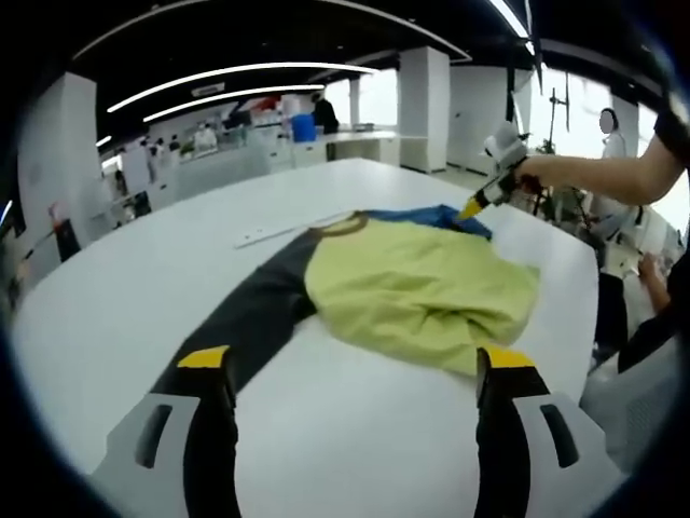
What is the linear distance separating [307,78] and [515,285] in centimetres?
672.5

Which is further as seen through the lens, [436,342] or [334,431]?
[436,342]

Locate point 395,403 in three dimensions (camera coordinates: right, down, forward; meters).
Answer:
(0.039, 0.141, 0.183)

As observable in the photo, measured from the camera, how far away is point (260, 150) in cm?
100.3

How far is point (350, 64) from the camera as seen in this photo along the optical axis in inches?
156.48

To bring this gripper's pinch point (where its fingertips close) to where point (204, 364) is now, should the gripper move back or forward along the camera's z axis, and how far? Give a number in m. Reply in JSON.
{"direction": "back", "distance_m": 0.047}

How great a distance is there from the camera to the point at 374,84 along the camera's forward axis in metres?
4.346

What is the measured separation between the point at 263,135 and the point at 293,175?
1.516m

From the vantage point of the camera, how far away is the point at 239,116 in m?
4.561

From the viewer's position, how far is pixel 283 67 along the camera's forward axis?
384.7cm

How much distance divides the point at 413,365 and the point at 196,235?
54.8 centimetres

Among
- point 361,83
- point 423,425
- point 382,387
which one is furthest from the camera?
point 361,83

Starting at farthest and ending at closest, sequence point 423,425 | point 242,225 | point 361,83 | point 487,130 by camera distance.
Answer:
point 361,83 > point 487,130 > point 242,225 > point 423,425

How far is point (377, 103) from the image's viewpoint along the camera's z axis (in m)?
4.504

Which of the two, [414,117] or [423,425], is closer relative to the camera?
[423,425]

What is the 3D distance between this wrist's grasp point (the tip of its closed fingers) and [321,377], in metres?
0.118

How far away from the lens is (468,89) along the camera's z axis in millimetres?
3204

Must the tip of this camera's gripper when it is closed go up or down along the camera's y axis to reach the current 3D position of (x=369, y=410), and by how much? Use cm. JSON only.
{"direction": "down", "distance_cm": 9.6}

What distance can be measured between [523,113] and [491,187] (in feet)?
14.122

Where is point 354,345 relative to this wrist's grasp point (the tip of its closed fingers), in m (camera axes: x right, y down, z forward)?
(0.003, 0.051, 0.119)

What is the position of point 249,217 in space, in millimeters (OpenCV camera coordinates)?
(-267, -96, 538)

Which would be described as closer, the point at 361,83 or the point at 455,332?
the point at 455,332

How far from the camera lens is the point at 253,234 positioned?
0.461 meters

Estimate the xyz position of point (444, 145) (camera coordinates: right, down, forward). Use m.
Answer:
(1.736, -2.101, 3.776)

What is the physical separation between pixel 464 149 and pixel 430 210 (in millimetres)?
4474

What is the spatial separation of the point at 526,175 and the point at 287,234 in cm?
46.5

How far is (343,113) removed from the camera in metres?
5.131
